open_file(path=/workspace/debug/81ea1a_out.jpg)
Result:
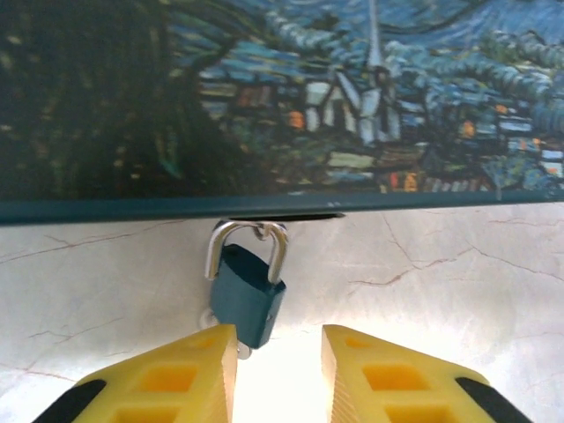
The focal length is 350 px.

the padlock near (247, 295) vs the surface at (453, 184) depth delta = 0.034 m
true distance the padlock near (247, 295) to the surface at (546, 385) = 0.184 m
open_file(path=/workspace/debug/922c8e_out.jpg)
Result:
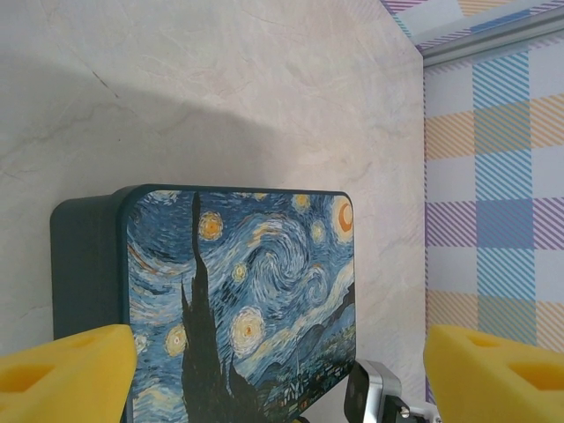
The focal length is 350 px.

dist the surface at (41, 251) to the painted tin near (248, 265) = 0.098 m
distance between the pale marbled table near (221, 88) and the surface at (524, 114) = 0.605 m
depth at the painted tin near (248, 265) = 0.164 m
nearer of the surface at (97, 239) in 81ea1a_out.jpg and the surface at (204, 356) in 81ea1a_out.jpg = The surface at (204, 356) in 81ea1a_out.jpg
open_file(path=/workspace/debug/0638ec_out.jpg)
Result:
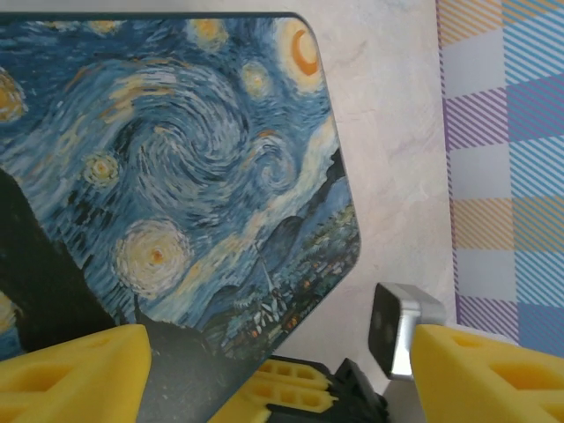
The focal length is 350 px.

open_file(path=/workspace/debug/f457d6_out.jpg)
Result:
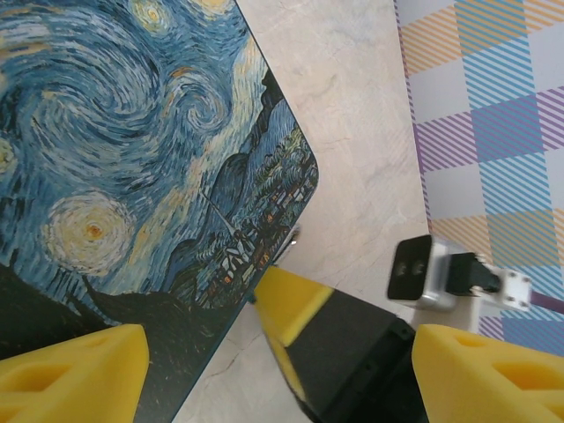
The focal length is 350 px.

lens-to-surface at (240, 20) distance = 0.150 m
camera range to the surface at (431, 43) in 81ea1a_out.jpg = 0.062 m
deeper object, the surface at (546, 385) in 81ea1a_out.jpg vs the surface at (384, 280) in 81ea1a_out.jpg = The surface at (546, 385) in 81ea1a_out.jpg
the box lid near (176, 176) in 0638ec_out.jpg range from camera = 0.109 m
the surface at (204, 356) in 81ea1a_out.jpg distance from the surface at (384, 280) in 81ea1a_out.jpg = 0.098 m
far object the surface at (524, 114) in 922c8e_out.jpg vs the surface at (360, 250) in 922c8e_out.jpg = The surface at (524, 114) in 922c8e_out.jpg
